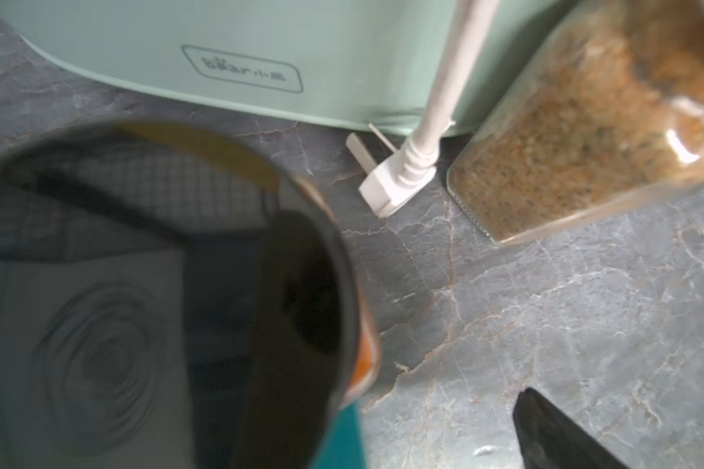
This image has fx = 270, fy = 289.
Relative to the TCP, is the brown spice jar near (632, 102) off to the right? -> yes
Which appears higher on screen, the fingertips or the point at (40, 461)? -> the fingertips
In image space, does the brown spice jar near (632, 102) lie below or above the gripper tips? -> above
